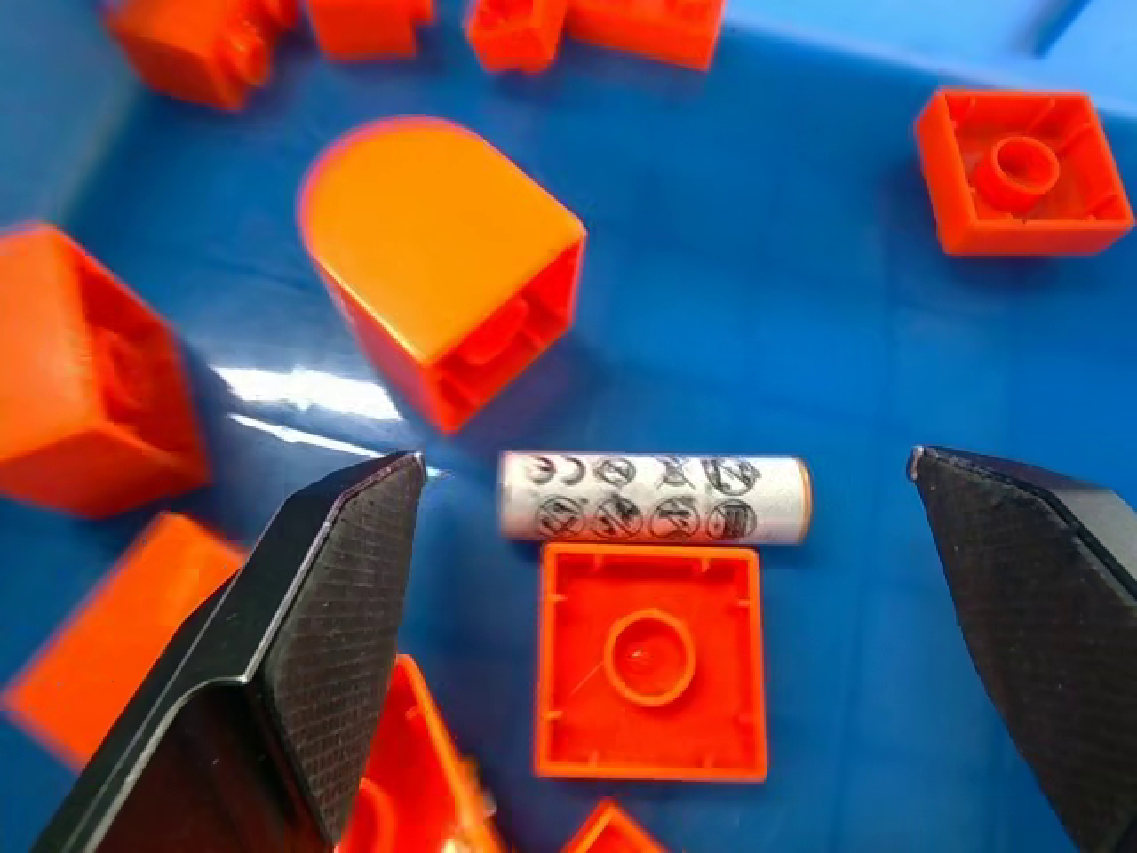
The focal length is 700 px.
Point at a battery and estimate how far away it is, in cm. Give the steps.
Pixel: (555, 496)
Opposite edges: (499, 494), (810, 501)
Size in the image = √((810 − 499)² + (501 − 494)²) = 311 px
True size ≈ 5.2 cm
Depth = focal length × true size / size in the image = 700 × 5.2 / 311 = 11.7 cm
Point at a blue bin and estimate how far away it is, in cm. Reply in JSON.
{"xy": [775, 306], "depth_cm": 14.2}
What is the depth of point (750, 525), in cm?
11.7
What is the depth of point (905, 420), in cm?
13.5
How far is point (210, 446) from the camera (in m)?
0.126
